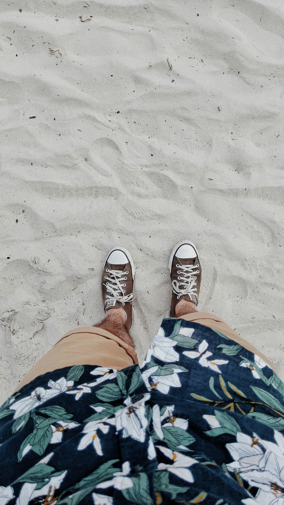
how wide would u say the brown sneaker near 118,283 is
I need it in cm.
about 10cm
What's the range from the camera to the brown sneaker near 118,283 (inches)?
about 43in
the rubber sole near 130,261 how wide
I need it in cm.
about 10cm
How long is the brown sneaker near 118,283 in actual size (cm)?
about 26cm
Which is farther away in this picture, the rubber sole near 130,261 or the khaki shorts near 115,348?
the rubber sole
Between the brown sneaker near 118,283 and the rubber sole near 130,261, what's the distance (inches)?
about 3in
